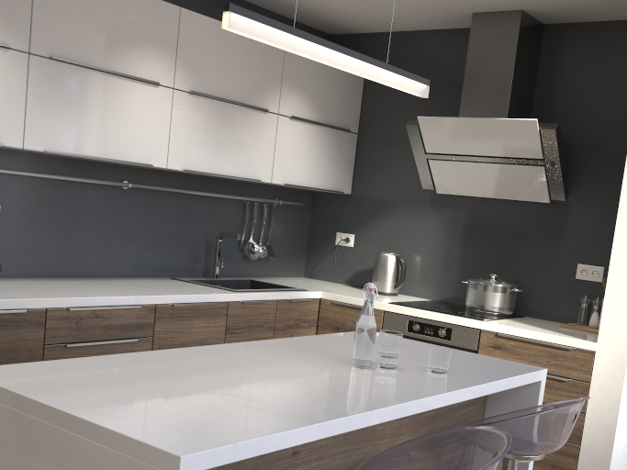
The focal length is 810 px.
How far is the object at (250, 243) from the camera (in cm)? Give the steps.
Edges: (254, 201), (258, 259)
Real size ≈ 37.1 cm
Size in pixels = √((258 − 254)² + (259 − 201)²) = 58 px
Distance from the camera = focal length × real size / size in pixels = 810 × 37.1 / 58 = 518.1 cm
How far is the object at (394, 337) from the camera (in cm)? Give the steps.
Edges: (352, 351), (449, 352)
Real size ≈ 31.3 cm
Size in pixels = √((449 − 352)² + (352 − 351)²) = 97 px
Distance from the camera = focal length × real size / size in pixels = 810 × 31.3 / 97 = 261.4 cm
